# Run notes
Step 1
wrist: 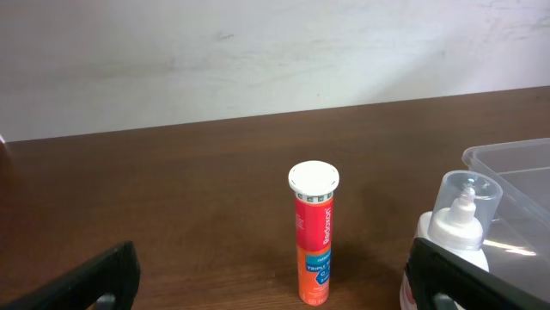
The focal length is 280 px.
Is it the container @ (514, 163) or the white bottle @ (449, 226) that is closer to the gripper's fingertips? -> white bottle
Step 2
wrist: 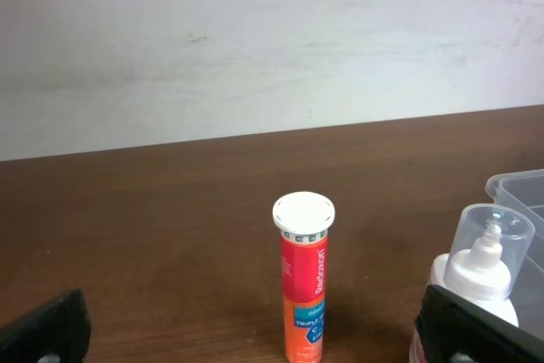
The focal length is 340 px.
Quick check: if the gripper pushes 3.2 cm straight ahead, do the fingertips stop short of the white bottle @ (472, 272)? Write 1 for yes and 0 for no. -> 1
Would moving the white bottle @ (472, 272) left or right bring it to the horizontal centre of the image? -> left
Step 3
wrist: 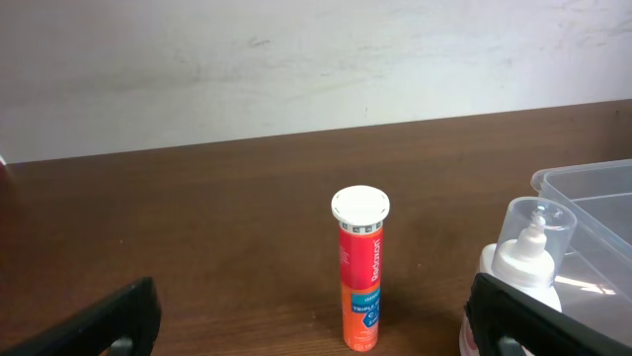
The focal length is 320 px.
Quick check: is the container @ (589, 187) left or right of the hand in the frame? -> right
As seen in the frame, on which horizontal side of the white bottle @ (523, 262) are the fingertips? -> left
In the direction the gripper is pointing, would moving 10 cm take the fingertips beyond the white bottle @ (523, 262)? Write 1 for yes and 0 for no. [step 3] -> 1
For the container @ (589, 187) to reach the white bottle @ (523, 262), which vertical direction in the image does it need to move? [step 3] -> down
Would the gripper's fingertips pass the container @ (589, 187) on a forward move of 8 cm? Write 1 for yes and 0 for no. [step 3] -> 0
